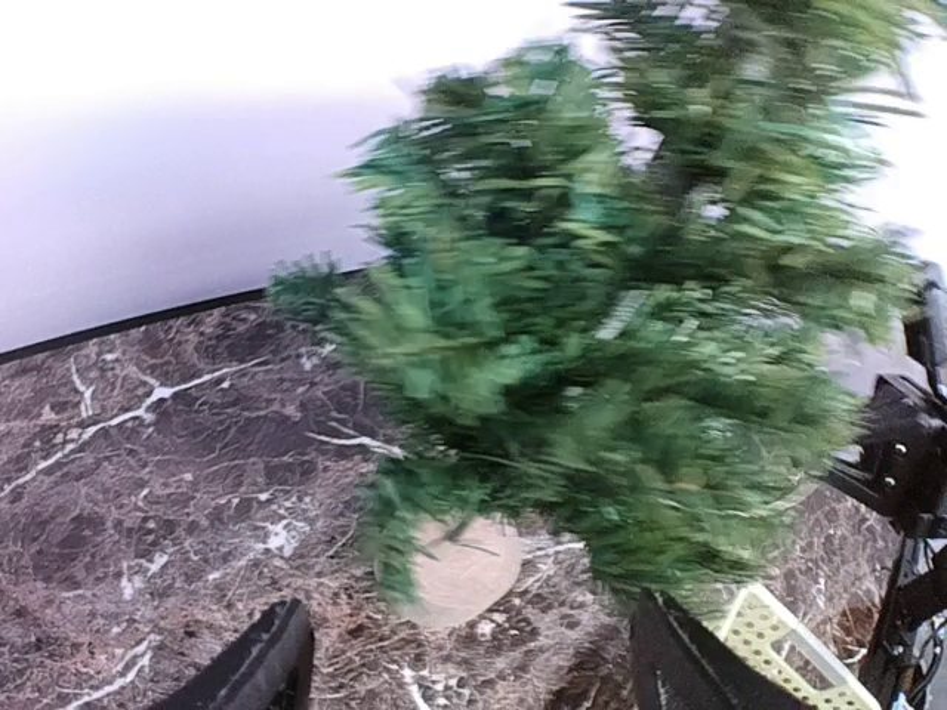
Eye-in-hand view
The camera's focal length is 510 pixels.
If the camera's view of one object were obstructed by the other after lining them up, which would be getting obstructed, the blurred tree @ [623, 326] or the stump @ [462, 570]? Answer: the stump
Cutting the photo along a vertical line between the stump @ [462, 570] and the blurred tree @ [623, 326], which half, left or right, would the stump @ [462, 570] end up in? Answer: left
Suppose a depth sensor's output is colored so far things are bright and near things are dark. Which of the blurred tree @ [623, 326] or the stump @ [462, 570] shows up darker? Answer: the blurred tree
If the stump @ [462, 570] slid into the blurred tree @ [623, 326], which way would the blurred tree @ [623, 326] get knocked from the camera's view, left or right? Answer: right
